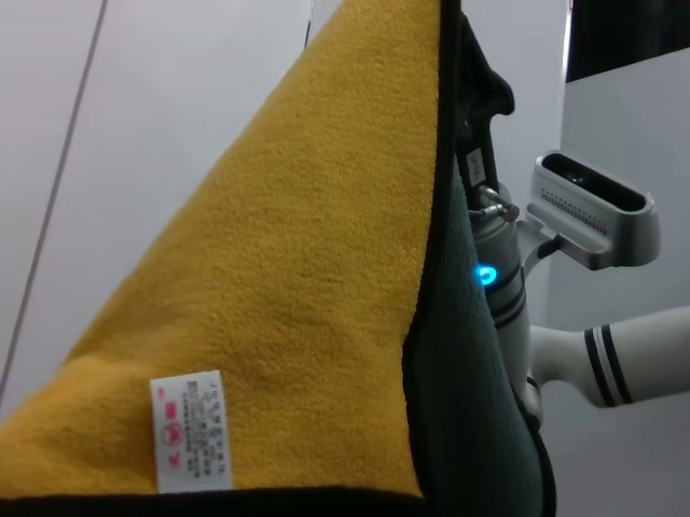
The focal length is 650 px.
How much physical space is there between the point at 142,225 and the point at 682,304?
1.025 meters

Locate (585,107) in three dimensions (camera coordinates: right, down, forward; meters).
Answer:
(0.576, -0.360, 1.539)

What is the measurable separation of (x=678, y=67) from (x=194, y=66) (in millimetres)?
1121

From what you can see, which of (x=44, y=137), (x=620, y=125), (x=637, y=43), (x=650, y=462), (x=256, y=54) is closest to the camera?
(x=44, y=137)

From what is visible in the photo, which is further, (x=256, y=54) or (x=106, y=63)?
(x=256, y=54)

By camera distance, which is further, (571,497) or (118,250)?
(571,497)

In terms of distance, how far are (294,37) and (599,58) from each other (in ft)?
14.822

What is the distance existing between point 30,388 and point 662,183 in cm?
124.0

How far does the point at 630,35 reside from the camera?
15.107ft

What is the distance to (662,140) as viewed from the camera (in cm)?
138.6

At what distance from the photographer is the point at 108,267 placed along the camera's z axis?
0.660 metres

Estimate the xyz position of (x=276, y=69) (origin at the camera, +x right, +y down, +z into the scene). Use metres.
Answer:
(-0.087, -0.274, 0.936)

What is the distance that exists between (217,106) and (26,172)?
0.292 metres

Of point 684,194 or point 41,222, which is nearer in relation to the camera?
point 41,222

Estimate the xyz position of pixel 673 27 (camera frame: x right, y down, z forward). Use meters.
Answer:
(2.275, -1.595, 4.493)

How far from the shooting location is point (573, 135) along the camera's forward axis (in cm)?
153.4

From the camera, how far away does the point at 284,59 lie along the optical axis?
954 millimetres

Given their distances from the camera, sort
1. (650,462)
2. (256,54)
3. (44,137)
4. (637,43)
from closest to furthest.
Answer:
(44,137) → (256,54) → (650,462) → (637,43)

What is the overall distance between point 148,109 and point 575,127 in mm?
1132

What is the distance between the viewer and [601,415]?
1271 millimetres

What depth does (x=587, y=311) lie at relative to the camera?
135.7 centimetres

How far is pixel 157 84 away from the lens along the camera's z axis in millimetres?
717

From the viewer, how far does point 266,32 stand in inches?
35.90
